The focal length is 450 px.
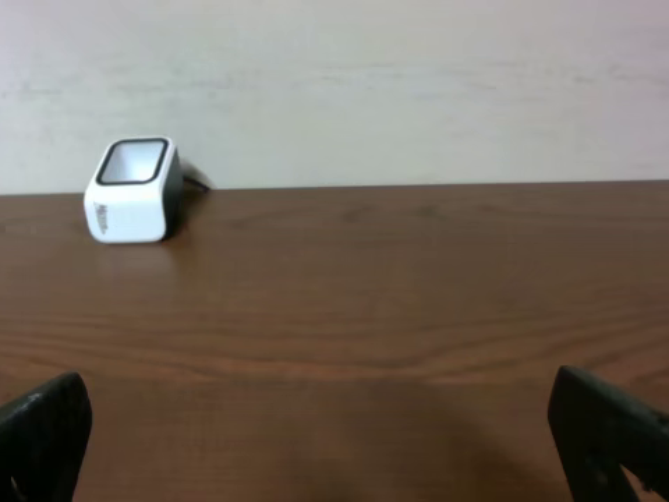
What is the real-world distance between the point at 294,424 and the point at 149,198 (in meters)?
0.289

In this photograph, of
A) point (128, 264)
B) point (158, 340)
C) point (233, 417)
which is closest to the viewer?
point (233, 417)

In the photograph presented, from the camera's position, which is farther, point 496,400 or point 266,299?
point 266,299

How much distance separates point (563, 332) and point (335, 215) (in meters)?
0.265

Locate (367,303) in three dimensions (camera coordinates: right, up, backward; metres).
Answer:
(0.027, -0.044, -0.383)

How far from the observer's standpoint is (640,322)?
353 millimetres

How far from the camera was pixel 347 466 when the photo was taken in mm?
258

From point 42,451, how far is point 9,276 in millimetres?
452

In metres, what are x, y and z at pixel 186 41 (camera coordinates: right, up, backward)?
(-0.172, 0.242, -0.510)

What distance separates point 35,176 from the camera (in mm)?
602

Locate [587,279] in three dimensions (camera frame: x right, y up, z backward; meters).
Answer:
(0.220, -0.025, -0.403)

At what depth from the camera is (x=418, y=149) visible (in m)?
0.569

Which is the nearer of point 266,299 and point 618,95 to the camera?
point 266,299

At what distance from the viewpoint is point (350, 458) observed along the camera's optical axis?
10.31 inches

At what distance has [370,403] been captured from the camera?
29.5 cm

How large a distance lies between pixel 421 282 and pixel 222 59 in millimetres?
346

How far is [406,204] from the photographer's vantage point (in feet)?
1.768

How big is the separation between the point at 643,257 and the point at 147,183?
0.487 meters

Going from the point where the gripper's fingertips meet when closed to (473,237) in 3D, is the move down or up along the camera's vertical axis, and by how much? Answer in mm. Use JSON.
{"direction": "up", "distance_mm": 48}

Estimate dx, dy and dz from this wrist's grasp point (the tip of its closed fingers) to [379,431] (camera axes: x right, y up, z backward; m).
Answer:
(0.032, -0.075, -0.181)

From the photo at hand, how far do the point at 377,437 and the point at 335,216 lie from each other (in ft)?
0.946

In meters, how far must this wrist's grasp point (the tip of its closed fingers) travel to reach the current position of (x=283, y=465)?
0.189

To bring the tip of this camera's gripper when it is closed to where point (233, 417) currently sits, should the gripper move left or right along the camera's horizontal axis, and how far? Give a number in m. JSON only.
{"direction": "left", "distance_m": 0.061}

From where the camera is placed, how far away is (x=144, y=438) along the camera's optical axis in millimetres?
276

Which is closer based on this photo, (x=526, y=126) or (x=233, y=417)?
(x=233, y=417)

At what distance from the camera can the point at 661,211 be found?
50.5 centimetres

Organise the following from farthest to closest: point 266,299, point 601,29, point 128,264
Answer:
point 601,29 > point 128,264 > point 266,299
